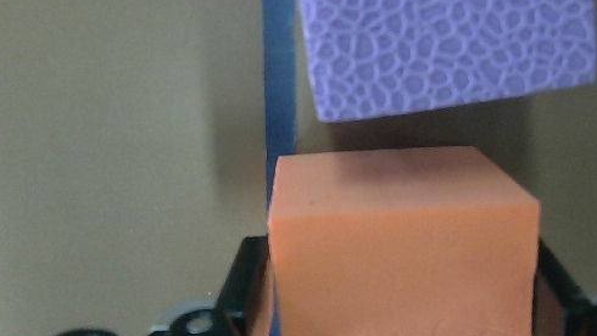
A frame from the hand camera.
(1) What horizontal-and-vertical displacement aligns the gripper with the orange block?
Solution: right: 0.001 metres, up: 0.018 metres
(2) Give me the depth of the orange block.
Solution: 0.125 metres
